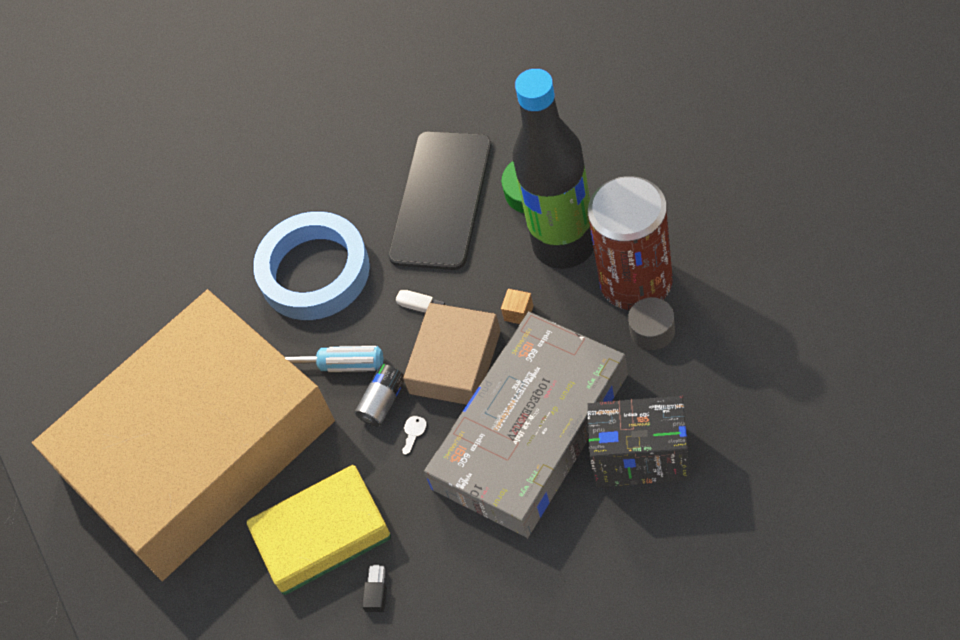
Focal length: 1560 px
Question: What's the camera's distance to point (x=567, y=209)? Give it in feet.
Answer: It's about 4.5 feet away.

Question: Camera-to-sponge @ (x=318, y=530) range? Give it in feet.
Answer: That's 4.3 feet.

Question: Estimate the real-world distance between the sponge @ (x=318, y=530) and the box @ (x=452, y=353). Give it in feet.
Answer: Around 0.6 feet.

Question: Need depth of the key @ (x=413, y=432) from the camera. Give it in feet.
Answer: That's 4.5 feet.

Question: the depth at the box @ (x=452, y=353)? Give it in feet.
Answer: 4.5 feet, roughly.

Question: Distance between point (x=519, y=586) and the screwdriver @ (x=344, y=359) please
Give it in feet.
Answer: 0.9 feet

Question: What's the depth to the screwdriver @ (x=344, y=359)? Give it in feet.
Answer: Maybe 4.6 feet.

